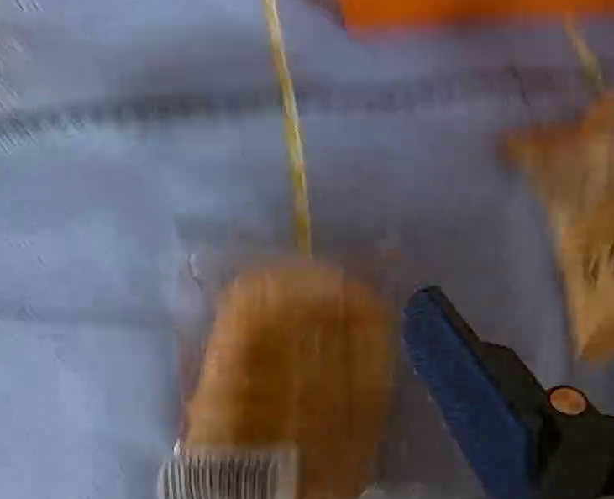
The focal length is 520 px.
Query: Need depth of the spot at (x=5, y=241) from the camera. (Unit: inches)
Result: 7.4
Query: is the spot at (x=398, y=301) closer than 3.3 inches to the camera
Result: no
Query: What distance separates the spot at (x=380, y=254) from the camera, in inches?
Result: 7.8
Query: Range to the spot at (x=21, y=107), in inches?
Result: 8.1
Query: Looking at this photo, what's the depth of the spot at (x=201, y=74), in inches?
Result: 8.5
